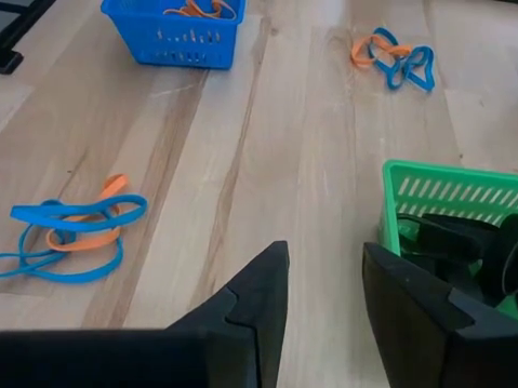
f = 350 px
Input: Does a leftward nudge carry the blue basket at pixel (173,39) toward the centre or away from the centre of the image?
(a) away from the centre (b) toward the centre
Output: a
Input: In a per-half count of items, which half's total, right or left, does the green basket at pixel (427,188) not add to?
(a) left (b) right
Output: a
